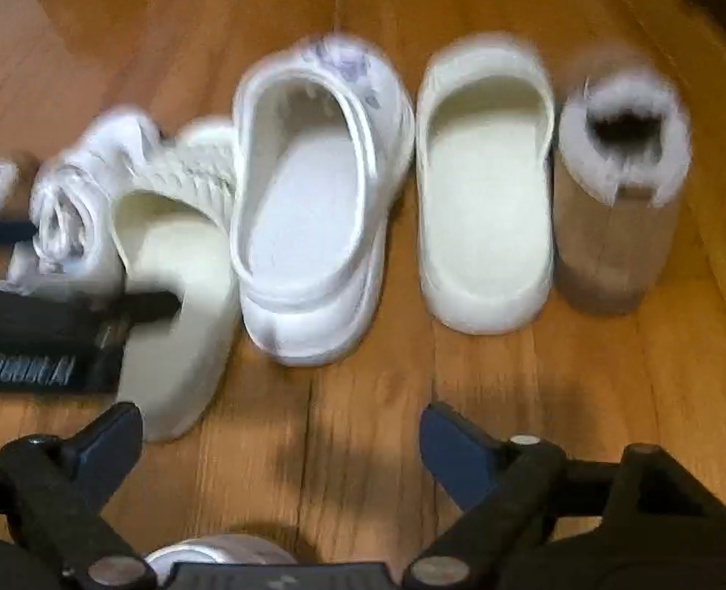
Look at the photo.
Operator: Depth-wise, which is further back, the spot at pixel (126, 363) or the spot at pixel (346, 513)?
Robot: The spot at pixel (126, 363).
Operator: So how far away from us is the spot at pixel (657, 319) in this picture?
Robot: 31.0 centimetres.
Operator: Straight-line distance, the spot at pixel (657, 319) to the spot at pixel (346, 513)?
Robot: 22.0 centimetres.
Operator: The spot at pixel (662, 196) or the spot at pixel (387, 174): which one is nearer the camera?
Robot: The spot at pixel (662, 196).
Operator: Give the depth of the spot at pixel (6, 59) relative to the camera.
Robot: 72.7 centimetres.
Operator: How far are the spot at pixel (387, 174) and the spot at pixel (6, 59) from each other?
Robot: 79.0 centimetres.
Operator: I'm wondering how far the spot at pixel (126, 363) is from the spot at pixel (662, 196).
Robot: 33.2 centimetres.
